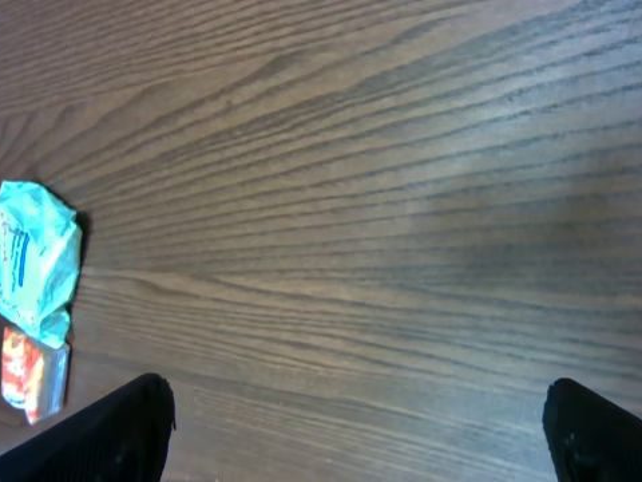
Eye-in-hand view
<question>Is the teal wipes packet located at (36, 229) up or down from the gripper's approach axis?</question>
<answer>Shift down.</answer>
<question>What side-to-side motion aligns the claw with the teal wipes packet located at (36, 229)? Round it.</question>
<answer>I'd say 9 in to the left.</answer>
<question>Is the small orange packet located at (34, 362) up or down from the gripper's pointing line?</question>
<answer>You'd move down.</answer>
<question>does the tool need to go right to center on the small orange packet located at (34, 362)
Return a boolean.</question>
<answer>false</answer>
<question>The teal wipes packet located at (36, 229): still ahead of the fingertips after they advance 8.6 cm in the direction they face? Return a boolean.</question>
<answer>true</answer>
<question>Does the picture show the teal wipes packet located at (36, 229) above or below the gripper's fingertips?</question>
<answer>In the picture, the teal wipes packet located at (36, 229) is above the gripper's fingertips.</answer>
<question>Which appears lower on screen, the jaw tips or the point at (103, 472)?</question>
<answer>The point at (103, 472) is lower in the photo.</answer>
